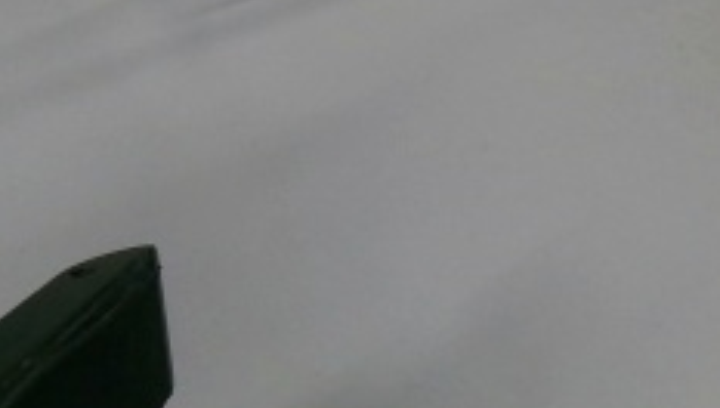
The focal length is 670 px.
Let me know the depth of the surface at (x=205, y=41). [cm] The surface at (x=205, y=41) sits about 20.8 centimetres away.
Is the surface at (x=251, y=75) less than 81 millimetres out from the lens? no
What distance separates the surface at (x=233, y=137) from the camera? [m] 0.185 metres.
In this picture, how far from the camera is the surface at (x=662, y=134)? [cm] 19.3 centimetres or so.
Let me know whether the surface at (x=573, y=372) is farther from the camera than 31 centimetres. no
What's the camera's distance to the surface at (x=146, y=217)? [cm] Its depth is about 16.7 centimetres.
